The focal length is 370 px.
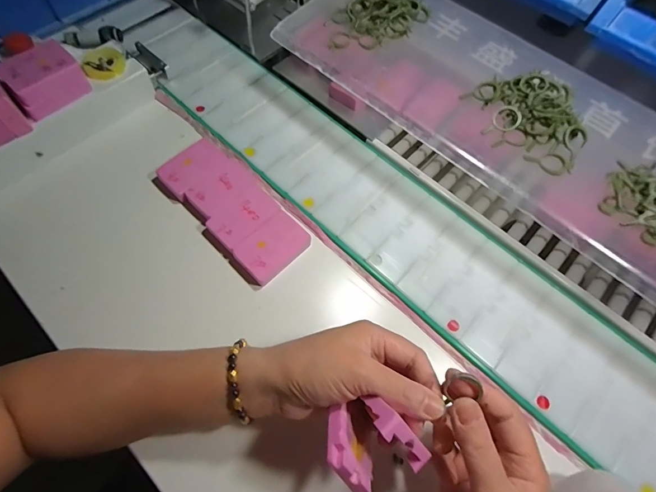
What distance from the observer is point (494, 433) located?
0.247 meters

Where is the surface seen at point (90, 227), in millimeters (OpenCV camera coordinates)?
(-328, -26, 492)

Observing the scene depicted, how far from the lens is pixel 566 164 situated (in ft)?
1.066

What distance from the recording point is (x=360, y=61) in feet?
1.221

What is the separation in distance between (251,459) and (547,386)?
268mm

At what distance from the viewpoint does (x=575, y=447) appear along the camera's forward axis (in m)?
0.313

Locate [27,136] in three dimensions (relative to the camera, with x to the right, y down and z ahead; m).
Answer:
(-0.314, -0.115, 0.367)

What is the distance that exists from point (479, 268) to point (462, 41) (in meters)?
0.233

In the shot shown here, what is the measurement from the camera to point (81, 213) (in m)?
0.472

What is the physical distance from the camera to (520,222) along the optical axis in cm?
42.5

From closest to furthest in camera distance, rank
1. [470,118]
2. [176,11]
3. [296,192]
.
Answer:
1. [470,118]
2. [296,192]
3. [176,11]

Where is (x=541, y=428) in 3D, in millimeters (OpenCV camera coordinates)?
(184, 159, 337)

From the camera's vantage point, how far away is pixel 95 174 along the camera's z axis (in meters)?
0.452

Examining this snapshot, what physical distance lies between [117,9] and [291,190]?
0.418 meters

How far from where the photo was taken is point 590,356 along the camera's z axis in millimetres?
356

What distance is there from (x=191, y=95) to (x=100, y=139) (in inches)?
4.76

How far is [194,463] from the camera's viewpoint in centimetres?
29.8

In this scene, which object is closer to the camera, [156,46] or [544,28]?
[156,46]

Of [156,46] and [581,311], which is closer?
[581,311]

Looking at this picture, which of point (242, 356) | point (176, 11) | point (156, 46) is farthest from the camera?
point (176, 11)

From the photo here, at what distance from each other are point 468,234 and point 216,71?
14.67 inches

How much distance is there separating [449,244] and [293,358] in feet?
0.727
